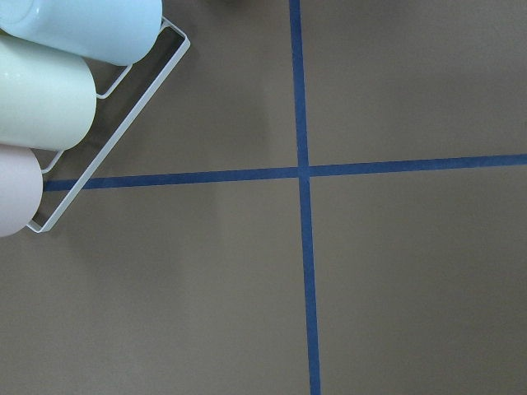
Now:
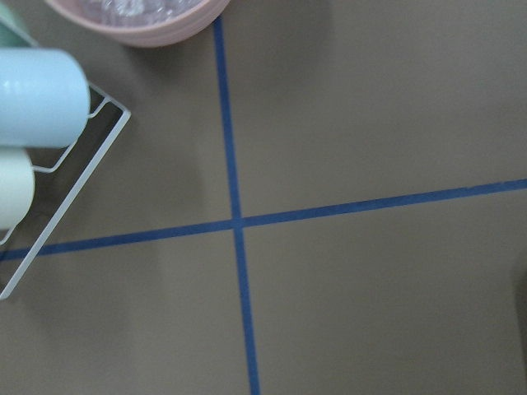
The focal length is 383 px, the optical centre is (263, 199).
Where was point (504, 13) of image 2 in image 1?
out of view
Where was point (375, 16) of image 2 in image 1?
out of view
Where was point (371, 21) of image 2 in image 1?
out of view
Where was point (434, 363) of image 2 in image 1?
out of view
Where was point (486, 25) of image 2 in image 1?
out of view
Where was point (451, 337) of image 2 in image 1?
out of view
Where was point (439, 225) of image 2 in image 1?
out of view
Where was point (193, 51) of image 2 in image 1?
out of view
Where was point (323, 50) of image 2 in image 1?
out of view
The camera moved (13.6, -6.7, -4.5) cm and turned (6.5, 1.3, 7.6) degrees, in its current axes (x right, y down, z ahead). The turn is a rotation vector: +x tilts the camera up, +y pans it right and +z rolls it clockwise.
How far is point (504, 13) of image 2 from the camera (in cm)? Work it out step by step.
In image 1: out of view, so can't triangulate
Depth: about 41.9 cm
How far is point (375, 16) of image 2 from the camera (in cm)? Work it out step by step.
In image 1: out of view, so can't triangulate
Depth: about 42.2 cm
